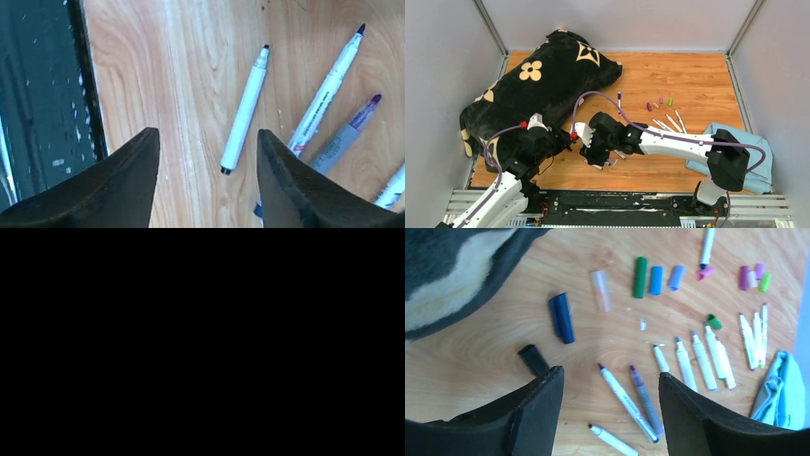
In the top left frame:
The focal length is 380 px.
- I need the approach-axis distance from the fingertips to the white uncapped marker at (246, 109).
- about 63 mm
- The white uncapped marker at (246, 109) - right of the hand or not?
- yes
